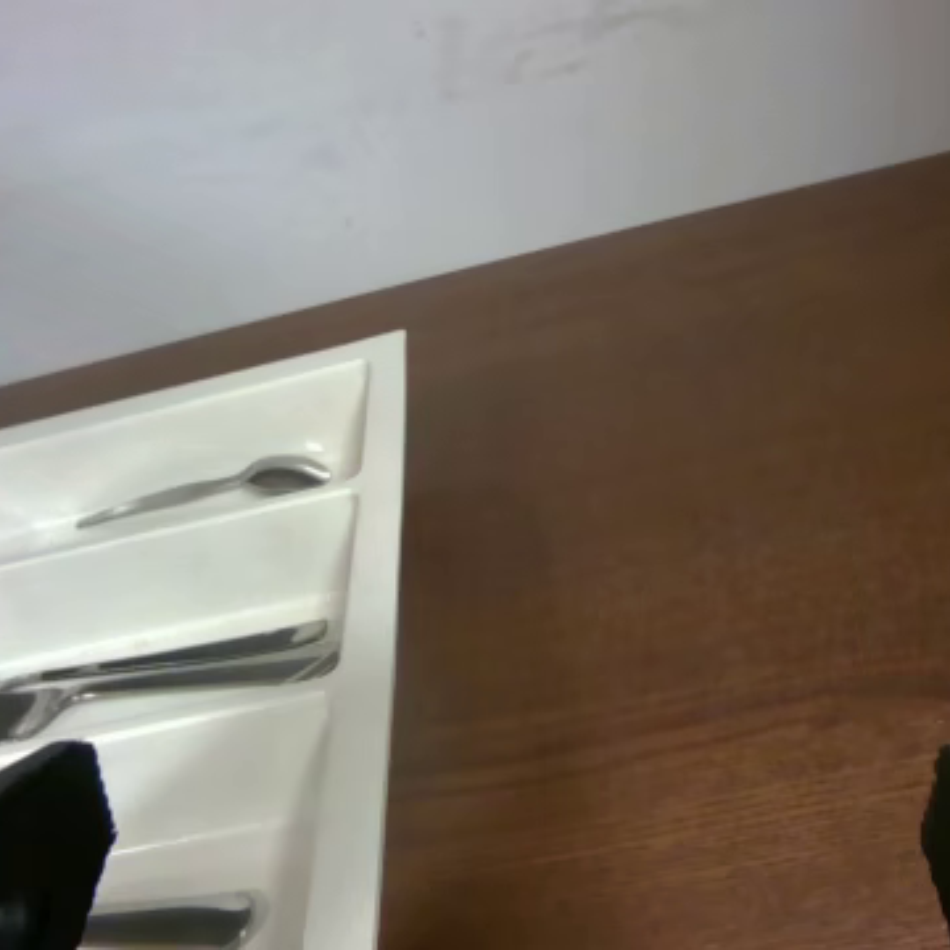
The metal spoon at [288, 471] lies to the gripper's left.
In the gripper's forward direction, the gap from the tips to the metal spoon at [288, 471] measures 0.32m.
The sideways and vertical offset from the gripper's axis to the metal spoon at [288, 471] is 0.11m left and 0.11m down.
